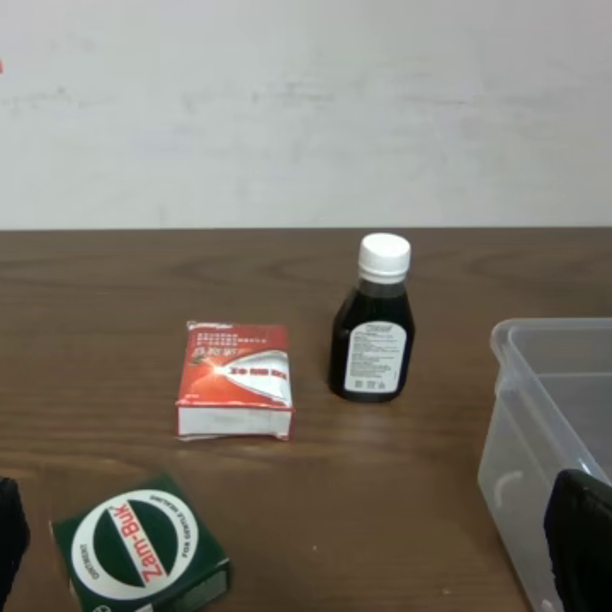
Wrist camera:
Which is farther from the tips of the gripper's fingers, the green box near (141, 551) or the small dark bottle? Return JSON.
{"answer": "small dark bottle"}
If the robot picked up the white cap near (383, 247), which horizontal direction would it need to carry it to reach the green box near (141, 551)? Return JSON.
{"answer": "left"}
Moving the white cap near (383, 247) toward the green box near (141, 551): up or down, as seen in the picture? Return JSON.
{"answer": "down"}
